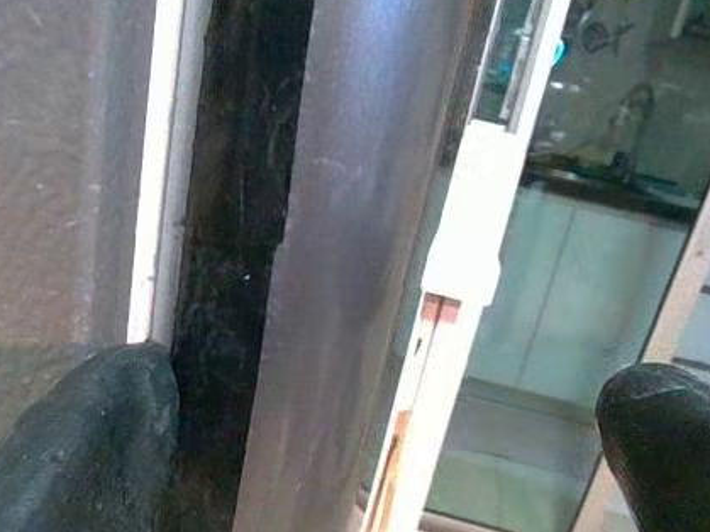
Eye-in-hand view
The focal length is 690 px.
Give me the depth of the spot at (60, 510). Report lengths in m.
The spot at (60, 510) has a depth from the camera of 0.063 metres.
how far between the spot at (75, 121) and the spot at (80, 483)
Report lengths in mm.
Measured point to point, the spot at (75, 121) and the spot at (80, 483) are 45 millimetres apart.
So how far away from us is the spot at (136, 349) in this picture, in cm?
The spot at (136, 349) lies at roughly 9.4 centimetres from the camera.
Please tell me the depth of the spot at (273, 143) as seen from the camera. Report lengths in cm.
The distance between the lens and the spot at (273, 143) is 8.7 centimetres.
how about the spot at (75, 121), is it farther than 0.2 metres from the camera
no
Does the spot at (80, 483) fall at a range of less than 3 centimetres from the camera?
no
